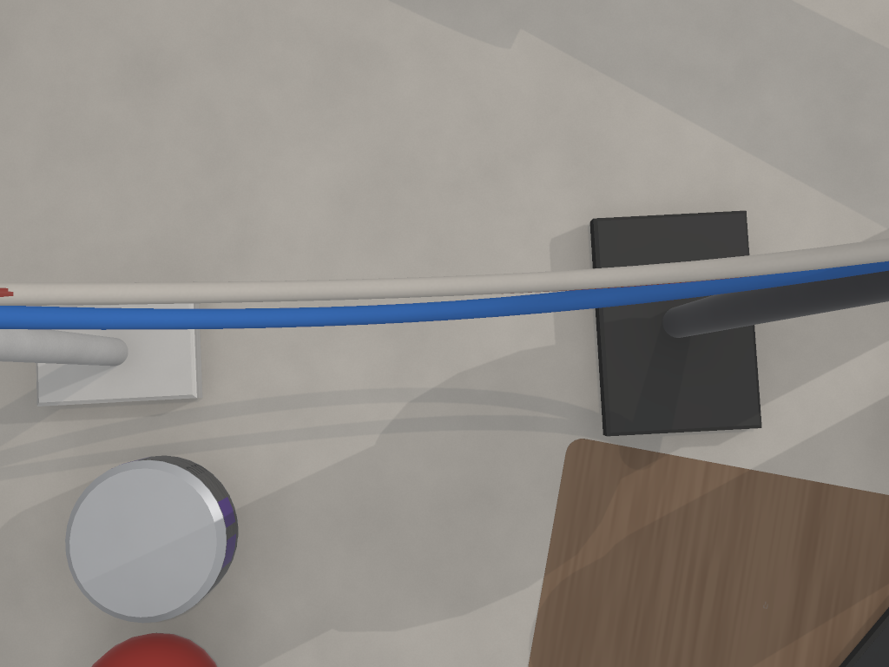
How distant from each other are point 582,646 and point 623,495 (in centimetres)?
8.7

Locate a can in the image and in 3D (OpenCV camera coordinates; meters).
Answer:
(151, 538), at (-0.153, 0.107, 0.448)

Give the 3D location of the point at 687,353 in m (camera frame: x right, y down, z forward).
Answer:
(0.134, 0.011, 0.474)

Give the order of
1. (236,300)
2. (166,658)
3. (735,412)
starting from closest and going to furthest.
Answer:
(236,300), (166,658), (735,412)

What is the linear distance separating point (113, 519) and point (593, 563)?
0.858 ft

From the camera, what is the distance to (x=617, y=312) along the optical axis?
475 millimetres

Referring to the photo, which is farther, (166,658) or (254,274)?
(254,274)

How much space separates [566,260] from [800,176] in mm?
144

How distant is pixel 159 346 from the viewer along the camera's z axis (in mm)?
473

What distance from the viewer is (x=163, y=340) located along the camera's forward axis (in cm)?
47.3

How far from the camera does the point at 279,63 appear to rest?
0.497m

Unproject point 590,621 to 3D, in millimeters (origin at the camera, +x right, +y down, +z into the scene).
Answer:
(82, 162, 480)

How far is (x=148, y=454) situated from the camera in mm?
485

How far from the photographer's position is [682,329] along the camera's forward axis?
1.453 feet

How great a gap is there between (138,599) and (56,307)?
0.796 feet

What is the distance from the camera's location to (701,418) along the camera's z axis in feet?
1.548

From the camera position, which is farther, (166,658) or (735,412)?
(735,412)

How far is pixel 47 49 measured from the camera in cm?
49.7
